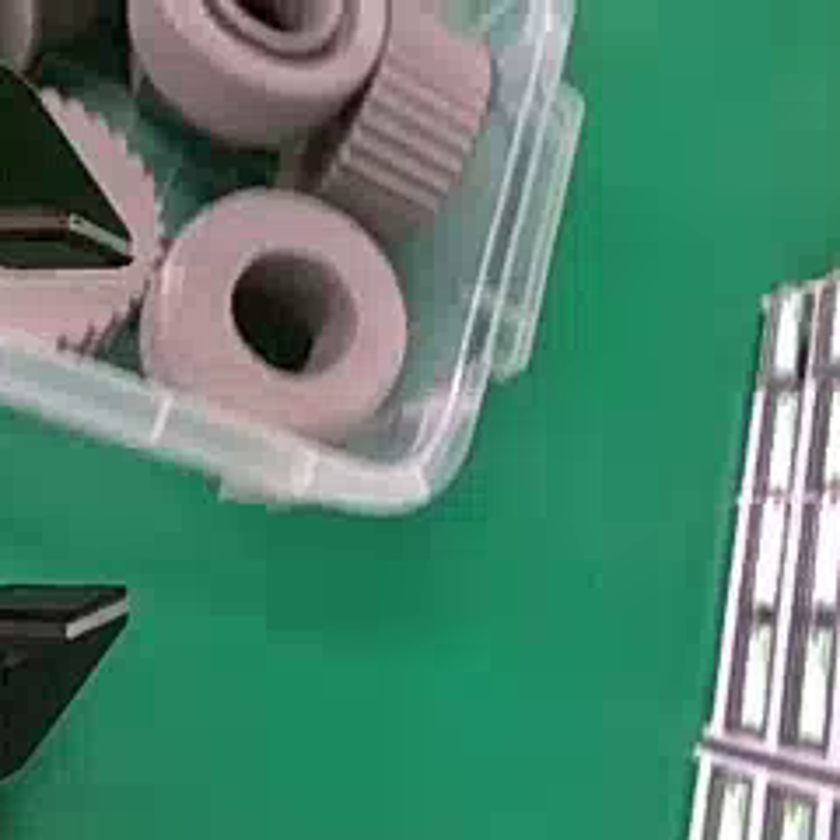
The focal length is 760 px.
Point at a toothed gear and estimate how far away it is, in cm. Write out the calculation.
Position in the image: (379, 166)
Endpoints: (361, 97), (462, 165)
Span in pixels = √((462 − 361)² + (165 − 97)²) = 122 px
Real span ≈ 5.3 cm
Distance from the camera = focal length × real span / span in pixels = 760 × 5.3 / 122 = 33.0 cm
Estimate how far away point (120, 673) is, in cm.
33.6
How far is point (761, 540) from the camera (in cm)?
51.4
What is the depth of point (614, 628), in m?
0.479
